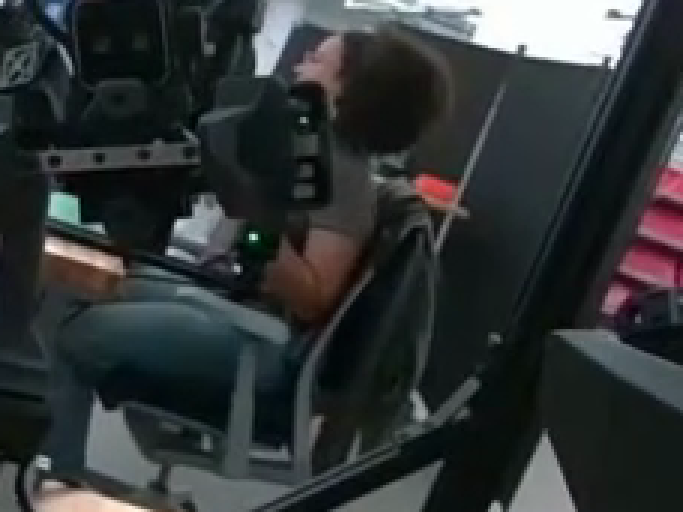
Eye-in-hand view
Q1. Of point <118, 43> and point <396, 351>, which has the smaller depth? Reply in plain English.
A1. Point <118, 43>, it seems.

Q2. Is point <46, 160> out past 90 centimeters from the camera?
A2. No

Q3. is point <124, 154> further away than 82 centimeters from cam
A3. No

